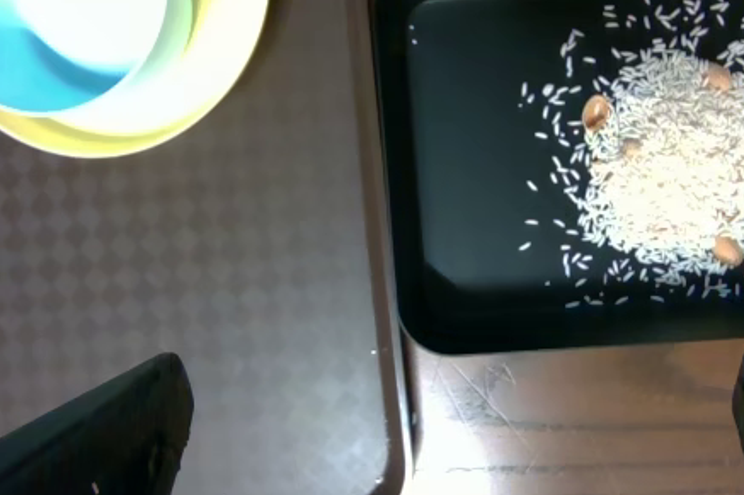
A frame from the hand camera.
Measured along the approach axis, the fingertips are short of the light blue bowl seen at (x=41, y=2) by 23.9 cm.
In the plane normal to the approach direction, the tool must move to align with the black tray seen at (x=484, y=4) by 1.6 cm to the right and 4.4 cm up.
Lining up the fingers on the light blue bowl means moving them 22.3 cm to the left and 4.5 cm up.
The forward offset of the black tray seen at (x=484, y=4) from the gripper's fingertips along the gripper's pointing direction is 23.1 cm.
